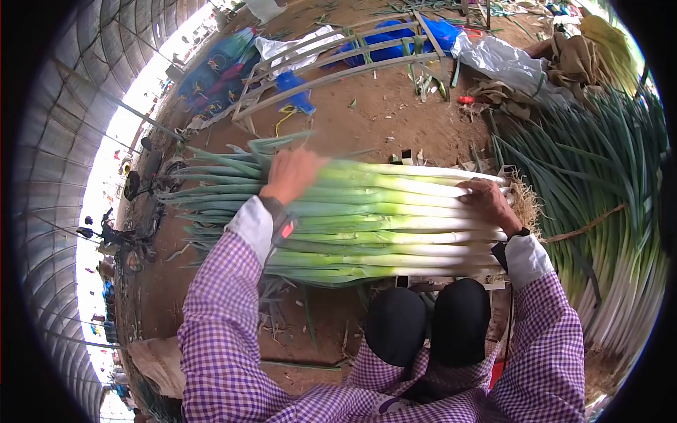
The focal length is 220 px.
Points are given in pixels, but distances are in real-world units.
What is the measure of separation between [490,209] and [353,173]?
29.9cm

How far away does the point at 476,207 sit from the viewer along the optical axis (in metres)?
0.40

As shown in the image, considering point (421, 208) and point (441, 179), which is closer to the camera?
point (421, 208)

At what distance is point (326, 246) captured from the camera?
439 millimetres

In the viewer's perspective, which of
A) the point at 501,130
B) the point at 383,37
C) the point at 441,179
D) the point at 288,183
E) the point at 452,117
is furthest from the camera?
the point at 383,37

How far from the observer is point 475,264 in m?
0.39

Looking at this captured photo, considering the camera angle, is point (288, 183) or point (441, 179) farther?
point (441, 179)

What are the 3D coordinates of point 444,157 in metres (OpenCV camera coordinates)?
(0.451, -0.213, 0.901)

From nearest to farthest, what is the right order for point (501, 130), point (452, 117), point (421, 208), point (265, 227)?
1. point (265, 227)
2. point (421, 208)
3. point (501, 130)
4. point (452, 117)

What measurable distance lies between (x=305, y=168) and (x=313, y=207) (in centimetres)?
8.0

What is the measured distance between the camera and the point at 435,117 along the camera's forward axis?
99.3 cm

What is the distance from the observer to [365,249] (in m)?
0.43

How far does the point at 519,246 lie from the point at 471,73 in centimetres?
123.0

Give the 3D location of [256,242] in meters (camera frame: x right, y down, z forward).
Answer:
(-0.138, 0.059, 0.314)

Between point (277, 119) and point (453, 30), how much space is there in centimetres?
147.1

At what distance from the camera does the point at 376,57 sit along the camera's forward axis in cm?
115.2

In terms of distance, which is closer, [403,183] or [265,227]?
[265,227]

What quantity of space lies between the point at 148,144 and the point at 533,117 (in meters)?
2.83

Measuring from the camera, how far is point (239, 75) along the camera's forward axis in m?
1.72

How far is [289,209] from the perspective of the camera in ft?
1.37

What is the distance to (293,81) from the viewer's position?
114.0 cm

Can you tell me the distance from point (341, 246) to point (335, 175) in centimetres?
14.6

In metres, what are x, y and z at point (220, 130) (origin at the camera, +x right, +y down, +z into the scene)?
(-1.312, -0.770, 1.917)
